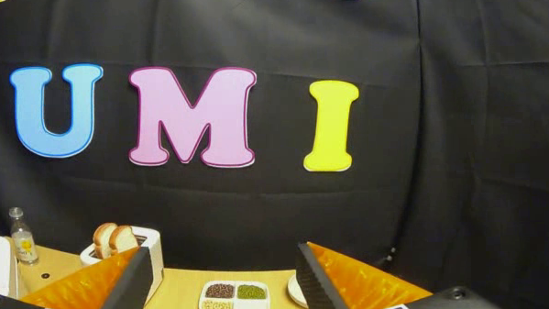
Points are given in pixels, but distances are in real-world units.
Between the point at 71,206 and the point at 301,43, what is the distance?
0.890m

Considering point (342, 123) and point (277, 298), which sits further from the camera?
point (342, 123)

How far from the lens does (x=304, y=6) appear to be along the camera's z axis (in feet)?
2.612

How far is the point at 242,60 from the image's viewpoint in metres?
0.773

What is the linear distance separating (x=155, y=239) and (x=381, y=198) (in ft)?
2.322

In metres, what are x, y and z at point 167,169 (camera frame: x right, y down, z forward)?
(-0.292, 0.051, 0.772)

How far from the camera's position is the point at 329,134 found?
0.861 meters

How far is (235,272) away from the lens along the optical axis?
0.725 metres

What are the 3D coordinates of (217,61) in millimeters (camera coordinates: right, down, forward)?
(-151, -287, 758)

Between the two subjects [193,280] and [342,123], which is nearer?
[193,280]

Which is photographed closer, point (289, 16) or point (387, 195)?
point (289, 16)

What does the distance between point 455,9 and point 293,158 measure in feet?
2.703

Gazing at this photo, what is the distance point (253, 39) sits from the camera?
2.538 feet

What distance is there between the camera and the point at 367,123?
88.7 cm

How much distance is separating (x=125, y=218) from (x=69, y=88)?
0.465m

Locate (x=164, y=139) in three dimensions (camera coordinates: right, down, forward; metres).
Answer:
(-0.299, -0.042, 0.764)

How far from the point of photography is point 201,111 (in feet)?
2.523

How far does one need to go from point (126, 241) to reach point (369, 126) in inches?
29.91

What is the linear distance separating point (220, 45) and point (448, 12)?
82.3cm

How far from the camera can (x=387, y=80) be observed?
2.911 feet

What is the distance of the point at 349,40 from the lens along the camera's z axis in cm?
84.2
